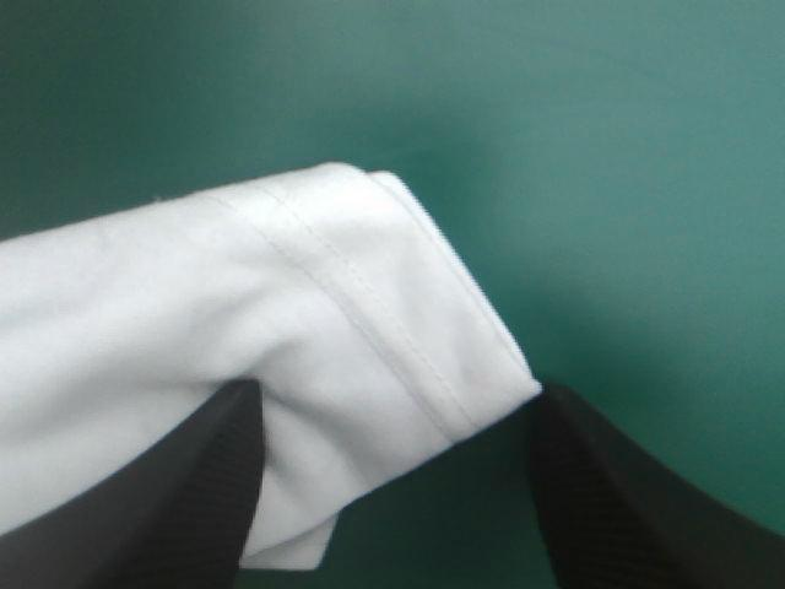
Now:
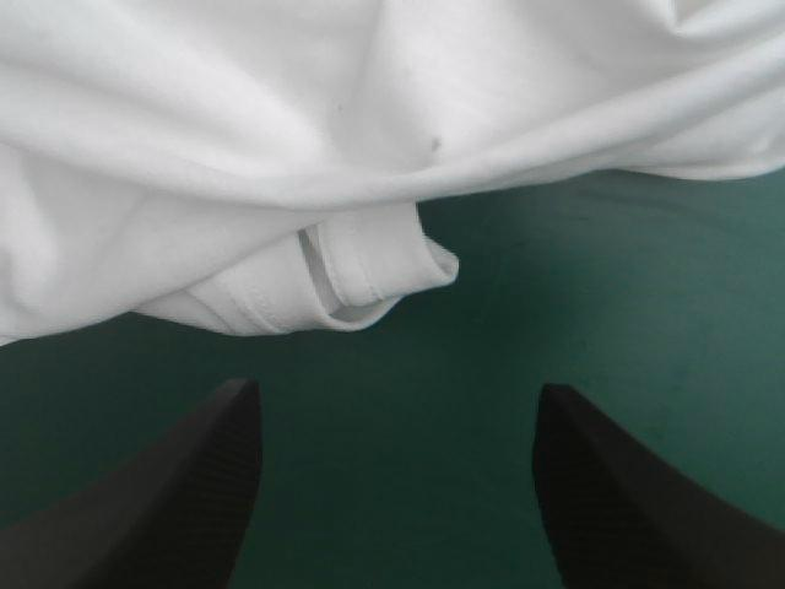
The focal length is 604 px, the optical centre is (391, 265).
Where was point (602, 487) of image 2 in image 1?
on the gripper
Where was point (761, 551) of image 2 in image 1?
on the gripper
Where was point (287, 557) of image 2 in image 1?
out of view
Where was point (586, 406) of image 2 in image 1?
on the gripper
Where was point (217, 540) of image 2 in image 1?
on the gripper
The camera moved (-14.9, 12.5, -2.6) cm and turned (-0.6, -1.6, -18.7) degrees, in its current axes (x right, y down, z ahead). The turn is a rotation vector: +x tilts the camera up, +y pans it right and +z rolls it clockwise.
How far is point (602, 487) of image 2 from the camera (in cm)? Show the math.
Same point in image 1: it moves with the camera, so can't triangulate
Estimated depth ~ 8.9 cm
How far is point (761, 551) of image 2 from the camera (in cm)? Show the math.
Same point in image 1: it moves with the camera, so can't triangulate
Estimated depth ~ 6.7 cm
